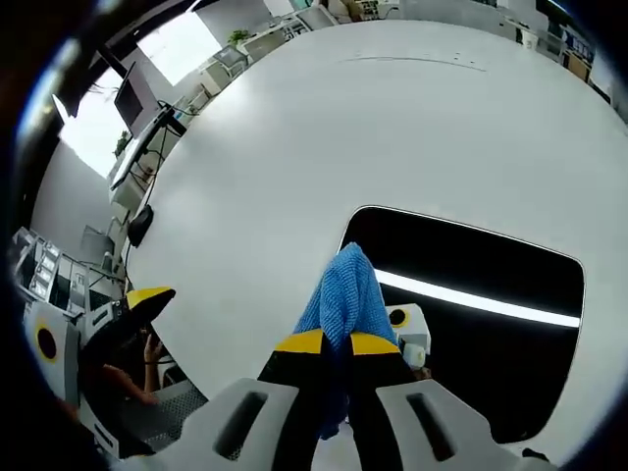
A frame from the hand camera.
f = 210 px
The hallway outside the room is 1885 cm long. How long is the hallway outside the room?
The hallway is 1885 cm long.

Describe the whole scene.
A wide-angle camera looks over a white table in an office-like room, where a gripper pinches a blue cloth next to a shiny black panel. Another gripper with a yellow tip is at the left. Bright windows, a monitor and other office furniture can be seen around the table.

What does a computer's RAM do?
RAM holds the data and programs a computer is using at the moment so it can reach them quickly.

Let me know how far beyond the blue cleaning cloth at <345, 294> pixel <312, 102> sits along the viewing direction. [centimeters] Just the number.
15

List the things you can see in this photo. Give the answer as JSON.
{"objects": ["blue cloth", "gripper with yellow and black fingers", "white table", "black glossy panel", "monitor", "windows", "office chair", "green plant"]}

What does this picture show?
A gripper with yellow and black fingers holds a blue cloth near a glossy black panel on a white table.

